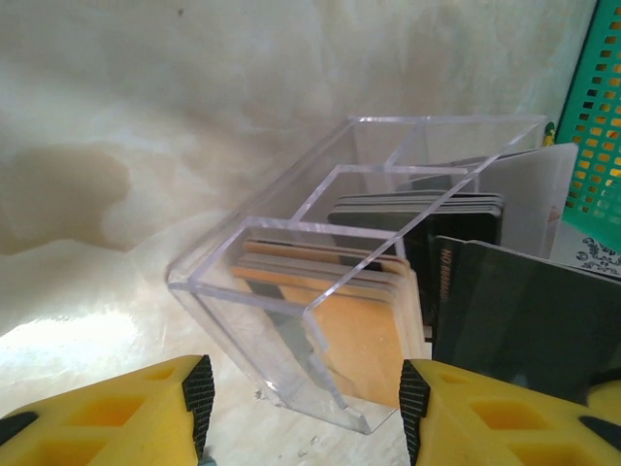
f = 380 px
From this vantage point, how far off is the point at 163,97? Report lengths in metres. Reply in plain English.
In camera coordinates, the point at 163,97 has a depth of 0.099 m.
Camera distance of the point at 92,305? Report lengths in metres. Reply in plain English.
The camera sees the point at 92,305 at a depth of 0.105 m.
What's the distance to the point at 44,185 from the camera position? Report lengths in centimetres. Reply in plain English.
From the viewpoint of this photo, the point at 44,185 is 8.7 cm away.
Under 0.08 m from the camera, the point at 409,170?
No
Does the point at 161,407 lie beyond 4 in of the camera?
No
